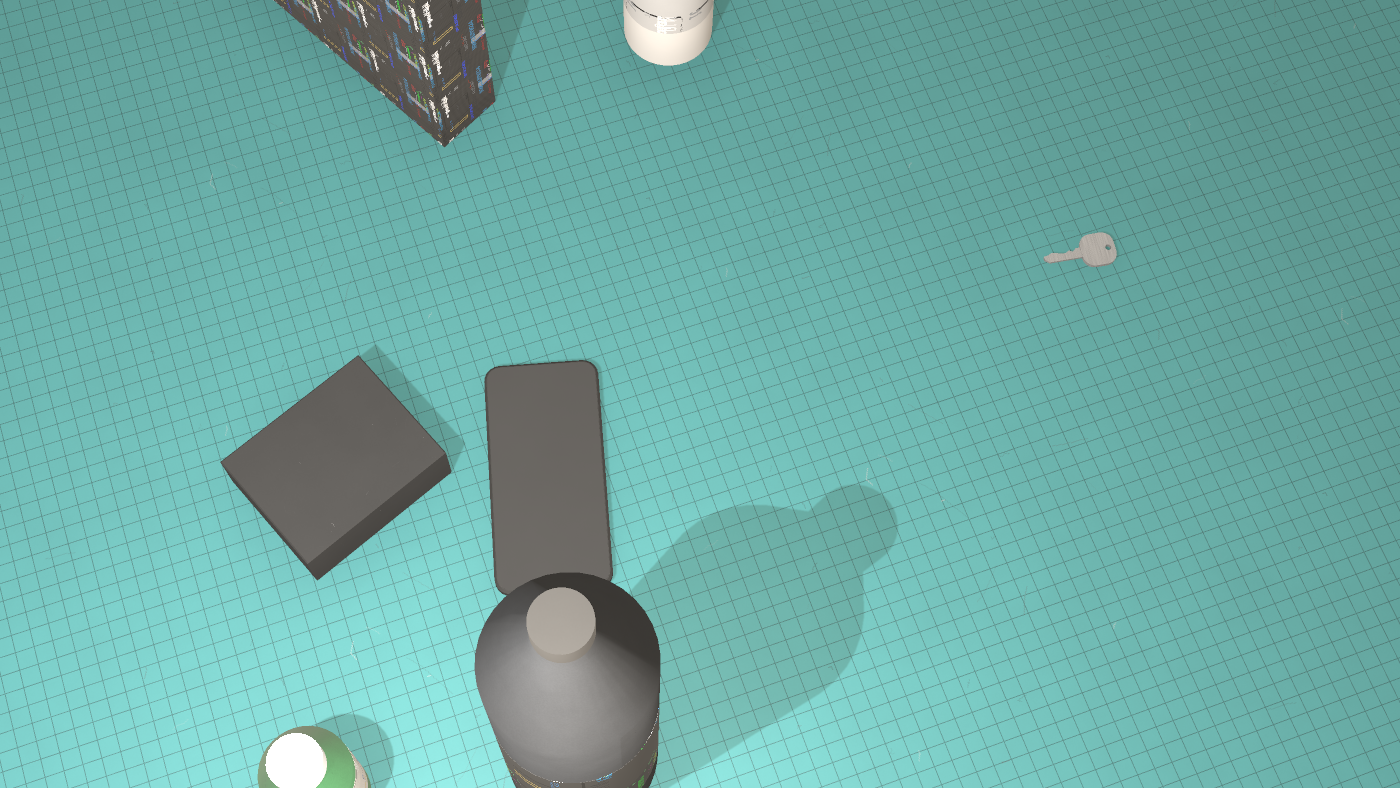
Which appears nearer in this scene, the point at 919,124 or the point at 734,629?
the point at 734,629

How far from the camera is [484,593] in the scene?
1.149 meters

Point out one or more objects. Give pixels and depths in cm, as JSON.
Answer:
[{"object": "box", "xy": [337, 467], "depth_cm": 113.5}, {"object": "bottle", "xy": [572, 684], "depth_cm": 85.2}]

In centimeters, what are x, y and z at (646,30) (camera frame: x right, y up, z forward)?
(-3.5, 23.9, 125.0)

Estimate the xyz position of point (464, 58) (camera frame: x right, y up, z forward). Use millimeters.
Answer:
(-147, 210, 1191)

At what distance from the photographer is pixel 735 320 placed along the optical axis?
1.218m

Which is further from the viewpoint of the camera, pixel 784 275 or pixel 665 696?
pixel 784 275

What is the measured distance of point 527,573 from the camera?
114.6 centimetres

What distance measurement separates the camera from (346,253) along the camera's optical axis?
122.8 centimetres

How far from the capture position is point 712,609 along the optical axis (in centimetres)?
114.9

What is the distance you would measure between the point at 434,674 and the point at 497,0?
1.532ft

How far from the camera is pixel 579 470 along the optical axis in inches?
46.07

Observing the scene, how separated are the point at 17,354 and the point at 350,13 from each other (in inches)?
11.80

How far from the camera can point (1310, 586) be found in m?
1.164

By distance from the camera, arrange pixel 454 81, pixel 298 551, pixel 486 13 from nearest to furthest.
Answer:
1. pixel 298 551
2. pixel 454 81
3. pixel 486 13

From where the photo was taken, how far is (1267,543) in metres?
1.174

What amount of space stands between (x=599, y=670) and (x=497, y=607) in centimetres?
7.5

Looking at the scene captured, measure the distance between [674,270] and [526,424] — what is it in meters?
0.143
